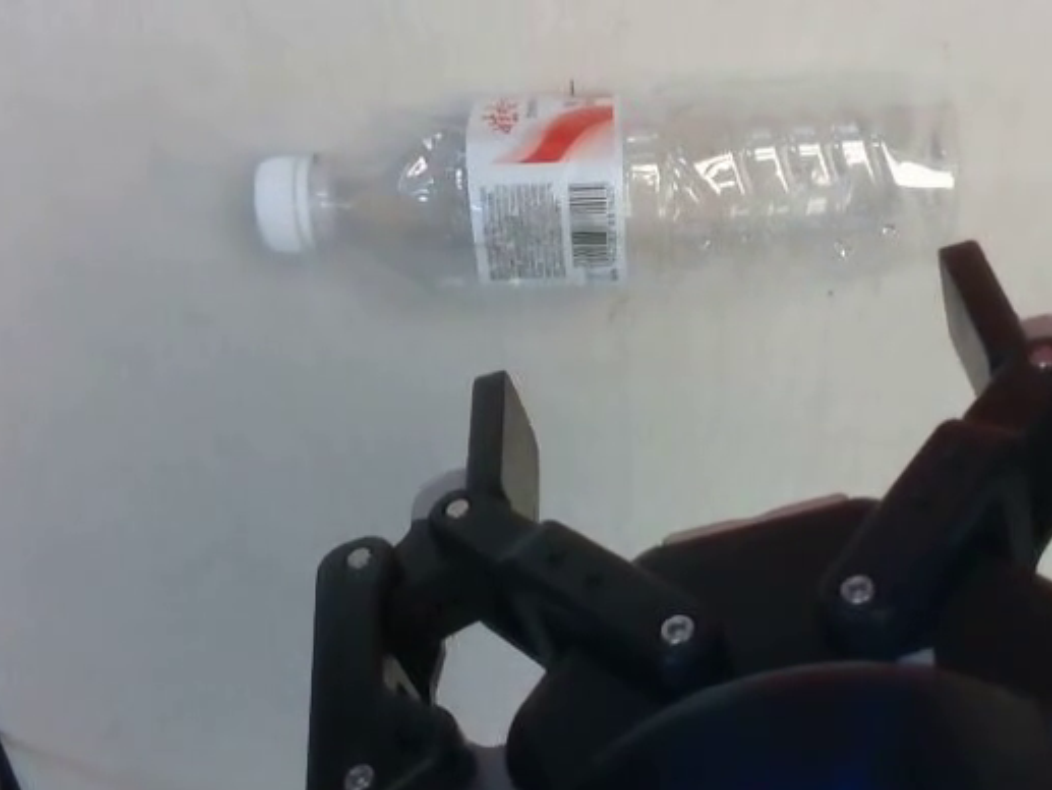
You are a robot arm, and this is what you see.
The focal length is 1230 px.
The real width of the label @ column 544, row 153 is roughly 4.8 cm.
Side to side, the width of the bottle @ column 521, row 188 is about 5.7 cm.
In reality, the white cap @ column 281, row 184 is 1.8 cm wide.
The camera sees the white cap @ column 281, row 184 at a depth of 40.5 cm.
Based on the photo, the length of the bottle @ column 521, row 188 is estimated at 22.6 cm.
Based on the photo, the length of the white cap @ column 281, row 184 is estimated at 3.1 cm.
